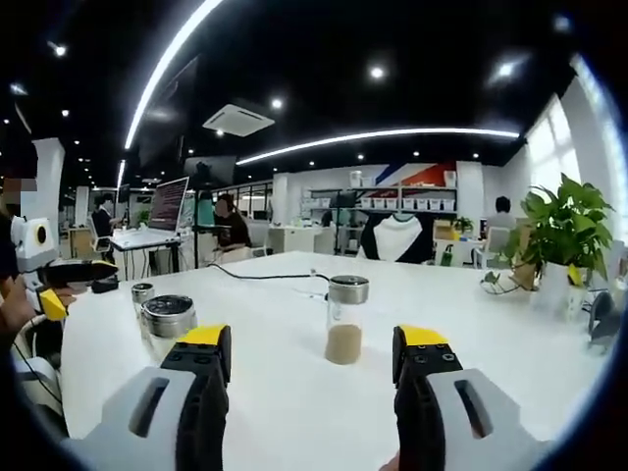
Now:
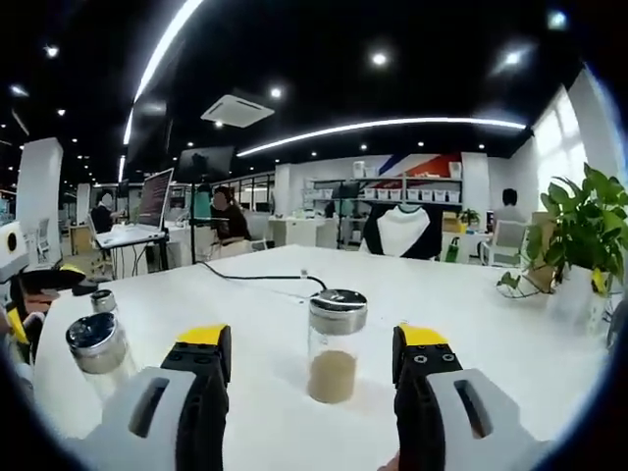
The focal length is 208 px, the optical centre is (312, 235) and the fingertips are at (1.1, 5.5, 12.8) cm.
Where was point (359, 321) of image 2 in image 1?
[364, 294]
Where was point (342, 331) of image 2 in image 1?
[352, 301]
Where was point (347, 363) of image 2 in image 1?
[355, 334]
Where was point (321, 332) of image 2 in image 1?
[336, 302]
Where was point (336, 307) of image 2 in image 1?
[351, 284]
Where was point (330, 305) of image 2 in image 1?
[347, 283]
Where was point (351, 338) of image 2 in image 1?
[359, 308]
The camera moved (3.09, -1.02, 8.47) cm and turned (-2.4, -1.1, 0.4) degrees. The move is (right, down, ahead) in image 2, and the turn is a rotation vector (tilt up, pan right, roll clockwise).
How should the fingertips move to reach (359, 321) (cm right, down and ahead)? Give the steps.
Match in image 1: (364, 294)
Lens distortion: too large to triangulate
Depth: about 16.4 cm
Right of the camera: about 4.1 cm
Down from the camera: about 7.4 cm
Offset = (right, down, depth) - fingertips = (4.1, 7.4, 16.4) - (1.1, 5.5, 12.8) = (3.0, 1.9, 3.6) cm
Is that point where the fingertips would close? no
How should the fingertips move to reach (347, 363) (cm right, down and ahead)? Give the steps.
Match in image 1: (355, 334)
Lens distortion: too large to triangulate
Depth: about 16.8 cm
Right of the camera: about 3.4 cm
Down from the camera: about 12.2 cm
Offset = (right, down, depth) - fingertips = (3.4, 12.2, 16.8) - (1.1, 5.5, 12.8) = (2.3, 6.7, 4.0) cm
Is that point where the fingertips would close? no
